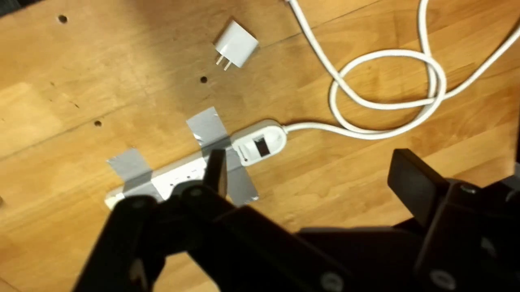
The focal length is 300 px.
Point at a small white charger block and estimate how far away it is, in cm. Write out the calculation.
Position in the image: (235, 46)
Edges: (219, 38), (247, 58)
Apparent size = √((247 − 219)² + (58 − 38)²) = 34 px
Physical size ≈ 4.3 cm
Depth = focal length × physical size ÷ apparent size = 300 × 4.3 ÷ 34 = 37.9 cm
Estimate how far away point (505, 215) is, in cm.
10.2
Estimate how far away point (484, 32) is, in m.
0.46
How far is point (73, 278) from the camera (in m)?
0.53
